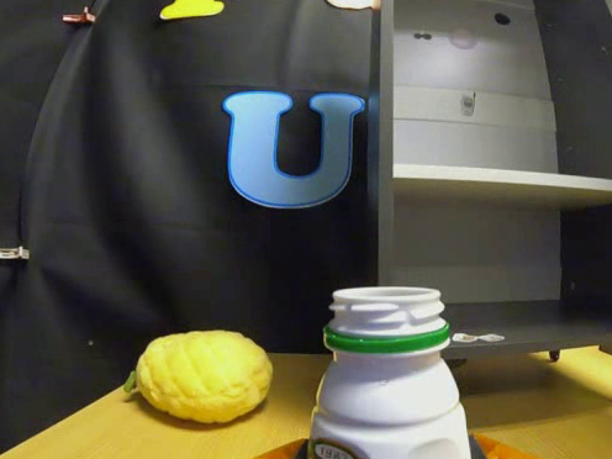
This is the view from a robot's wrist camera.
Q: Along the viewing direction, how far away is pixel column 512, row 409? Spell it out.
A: forty-two centimetres
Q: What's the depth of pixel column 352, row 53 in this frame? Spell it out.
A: eighty-six centimetres
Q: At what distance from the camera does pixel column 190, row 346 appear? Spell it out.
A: forty-six centimetres
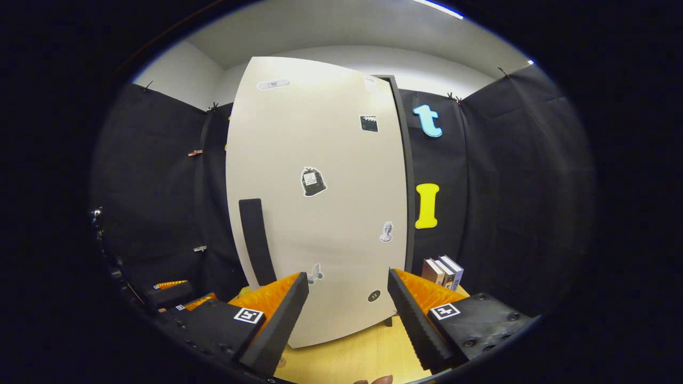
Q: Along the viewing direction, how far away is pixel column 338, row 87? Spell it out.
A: twenty-seven centimetres
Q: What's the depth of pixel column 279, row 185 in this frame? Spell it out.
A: twenty-four centimetres
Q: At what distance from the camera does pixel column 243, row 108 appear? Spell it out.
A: twenty centimetres
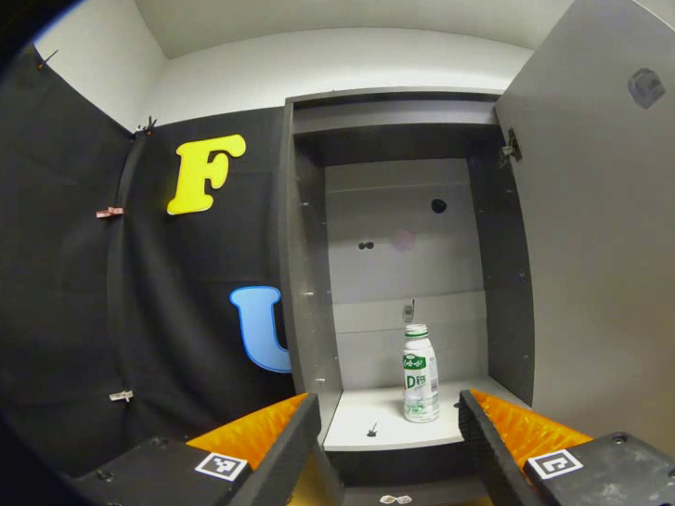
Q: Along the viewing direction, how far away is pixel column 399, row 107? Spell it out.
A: forty-three centimetres
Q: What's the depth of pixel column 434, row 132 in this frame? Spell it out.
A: forty-seven centimetres
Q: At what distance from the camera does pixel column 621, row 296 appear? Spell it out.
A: eighteen centimetres
